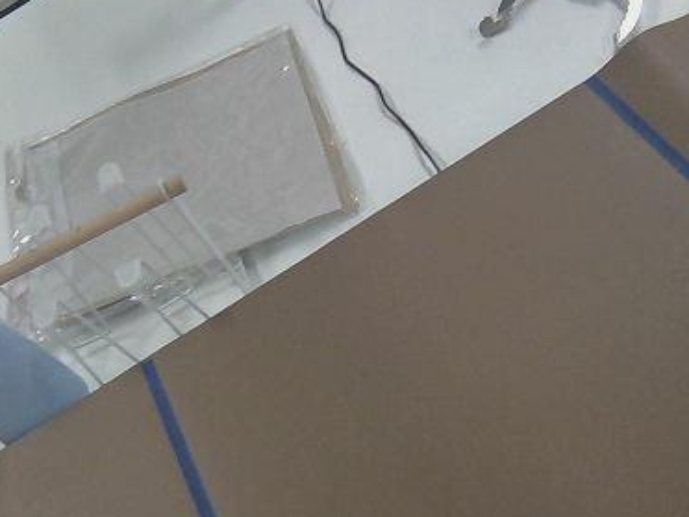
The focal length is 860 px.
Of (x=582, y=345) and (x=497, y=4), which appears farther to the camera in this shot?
(x=497, y=4)

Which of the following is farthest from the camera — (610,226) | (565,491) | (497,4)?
(497,4)

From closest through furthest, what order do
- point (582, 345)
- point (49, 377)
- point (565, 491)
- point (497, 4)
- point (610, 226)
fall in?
point (565, 491), point (582, 345), point (610, 226), point (49, 377), point (497, 4)

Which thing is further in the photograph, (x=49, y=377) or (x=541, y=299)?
(x=49, y=377)

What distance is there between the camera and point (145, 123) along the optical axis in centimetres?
94.9

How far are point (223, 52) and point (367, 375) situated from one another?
0.519 m

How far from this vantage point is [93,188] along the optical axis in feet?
3.018

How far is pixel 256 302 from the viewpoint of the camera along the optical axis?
652mm

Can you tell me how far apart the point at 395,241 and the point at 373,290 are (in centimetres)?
4.3

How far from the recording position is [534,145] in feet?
2.131

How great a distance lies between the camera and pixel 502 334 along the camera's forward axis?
574mm

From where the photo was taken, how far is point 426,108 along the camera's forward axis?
0.846 meters

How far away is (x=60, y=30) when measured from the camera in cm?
110.2

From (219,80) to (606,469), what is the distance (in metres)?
0.619

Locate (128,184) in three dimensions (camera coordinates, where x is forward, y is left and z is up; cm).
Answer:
(90.7, 22.3, 7.6)

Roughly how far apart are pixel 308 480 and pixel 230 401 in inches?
3.49

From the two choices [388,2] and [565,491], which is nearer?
[565,491]

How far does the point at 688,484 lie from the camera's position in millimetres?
486

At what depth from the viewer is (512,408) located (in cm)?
54.5

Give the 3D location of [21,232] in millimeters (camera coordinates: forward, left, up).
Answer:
(920, 338, 26)

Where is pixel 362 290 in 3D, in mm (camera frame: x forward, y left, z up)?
(629, -13, -23)

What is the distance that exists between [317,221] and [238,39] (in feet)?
0.959

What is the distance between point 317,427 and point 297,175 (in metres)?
0.323
